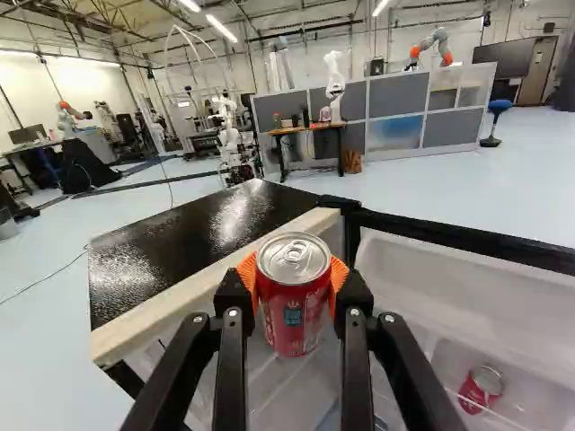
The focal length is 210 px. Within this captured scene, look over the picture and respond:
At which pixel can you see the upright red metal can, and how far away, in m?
(293, 314), 0.171 m

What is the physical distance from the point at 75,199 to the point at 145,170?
1.702 m

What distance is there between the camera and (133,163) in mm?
6112

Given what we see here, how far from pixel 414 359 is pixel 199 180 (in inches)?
167.26

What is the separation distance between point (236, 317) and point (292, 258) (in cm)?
6.3

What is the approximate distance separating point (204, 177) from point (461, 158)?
4.252 m

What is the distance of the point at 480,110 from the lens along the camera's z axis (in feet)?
10.415

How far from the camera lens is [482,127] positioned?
3.274m

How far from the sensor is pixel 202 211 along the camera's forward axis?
55.3 cm

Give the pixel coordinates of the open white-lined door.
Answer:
(476, 292)

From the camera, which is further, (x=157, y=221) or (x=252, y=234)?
(x=157, y=221)

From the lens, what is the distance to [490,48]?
6268 mm

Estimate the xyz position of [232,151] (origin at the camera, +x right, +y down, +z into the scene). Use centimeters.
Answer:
(-86.3, -98.6, 286.2)

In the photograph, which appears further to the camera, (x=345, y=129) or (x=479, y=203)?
(x=345, y=129)

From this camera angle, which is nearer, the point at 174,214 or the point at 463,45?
the point at 174,214

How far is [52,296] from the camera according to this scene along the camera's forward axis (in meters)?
1.539

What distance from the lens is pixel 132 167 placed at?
5657 mm

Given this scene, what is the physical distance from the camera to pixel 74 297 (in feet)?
4.941

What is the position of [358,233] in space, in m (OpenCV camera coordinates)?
(0.130, 0.019, 0.457)
